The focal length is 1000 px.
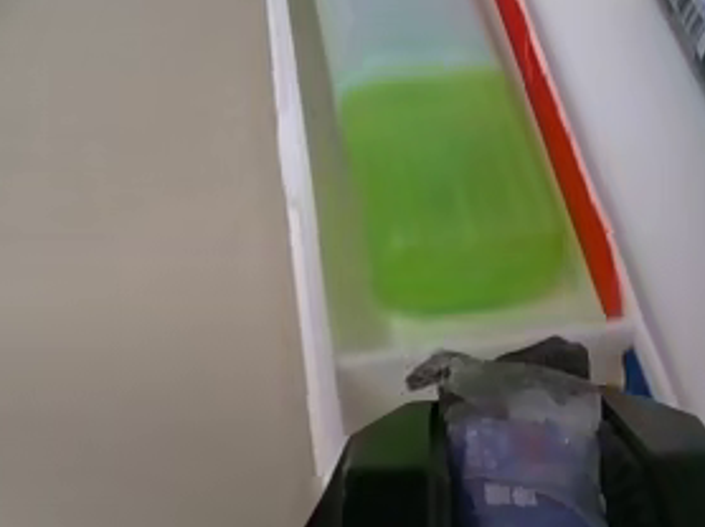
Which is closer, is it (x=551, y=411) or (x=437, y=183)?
(x=551, y=411)

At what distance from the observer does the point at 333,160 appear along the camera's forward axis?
16.7cm

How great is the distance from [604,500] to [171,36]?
150 millimetres

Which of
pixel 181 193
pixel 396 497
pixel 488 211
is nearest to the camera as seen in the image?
pixel 396 497

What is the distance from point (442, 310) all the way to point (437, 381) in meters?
0.039

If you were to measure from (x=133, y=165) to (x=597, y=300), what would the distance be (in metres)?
0.087

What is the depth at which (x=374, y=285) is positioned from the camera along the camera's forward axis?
145mm

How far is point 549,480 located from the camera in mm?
79

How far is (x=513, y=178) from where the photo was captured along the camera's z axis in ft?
0.475

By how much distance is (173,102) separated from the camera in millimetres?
191

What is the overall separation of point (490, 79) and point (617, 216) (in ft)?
0.098

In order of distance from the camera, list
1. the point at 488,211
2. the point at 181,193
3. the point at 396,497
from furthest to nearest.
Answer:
the point at 181,193 → the point at 488,211 → the point at 396,497

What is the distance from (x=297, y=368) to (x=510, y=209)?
0.040 metres

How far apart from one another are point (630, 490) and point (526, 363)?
0.030 meters

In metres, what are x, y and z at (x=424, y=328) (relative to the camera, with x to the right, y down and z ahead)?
(0.010, 0.009, 0.141)

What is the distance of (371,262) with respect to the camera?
14.4 cm

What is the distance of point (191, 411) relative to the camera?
0.487 feet

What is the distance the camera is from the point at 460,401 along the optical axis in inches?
3.51

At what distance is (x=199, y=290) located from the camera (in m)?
0.162

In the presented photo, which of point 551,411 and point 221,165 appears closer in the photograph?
point 551,411

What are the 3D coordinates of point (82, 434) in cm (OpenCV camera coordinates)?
(-3.9, 2.5, 14.8)

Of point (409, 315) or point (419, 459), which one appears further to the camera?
point (409, 315)

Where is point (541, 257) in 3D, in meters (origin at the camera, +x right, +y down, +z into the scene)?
(0.026, -0.001, 0.138)
